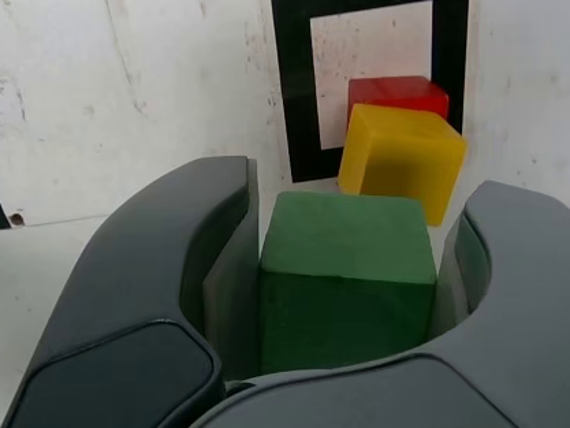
Comparing the red cube seen at (398, 97) and the spot at (480, 141), the more distant object is the spot at (480, 141).
Comparing the spot at (28, 66) and the spot at (51, 423), the more distant object is the spot at (28, 66).
Comparing the spot at (37, 44) and the spot at (99, 398), the more distant object is the spot at (37, 44).
Straight-line distance, the spot at (536, 71) to the red cube seen at (398, 97): 9.3 cm.
